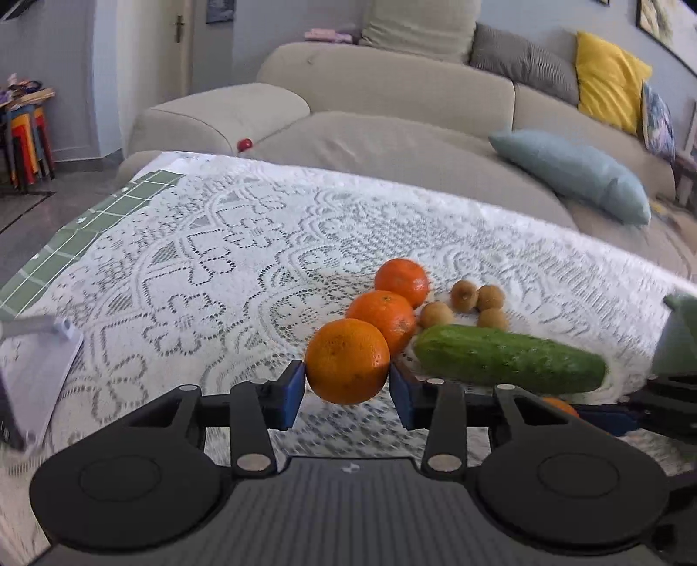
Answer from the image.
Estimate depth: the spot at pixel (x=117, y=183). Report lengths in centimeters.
Estimated at 57.7 centimeters.
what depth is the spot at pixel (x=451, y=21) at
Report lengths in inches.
That's 34.5 inches.
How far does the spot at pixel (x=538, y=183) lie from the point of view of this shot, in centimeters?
Estimated at 64.3 centimeters.
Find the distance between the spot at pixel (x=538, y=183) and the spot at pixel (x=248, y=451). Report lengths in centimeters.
I'd say 79.8 centimeters.
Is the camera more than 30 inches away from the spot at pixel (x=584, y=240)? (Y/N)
N
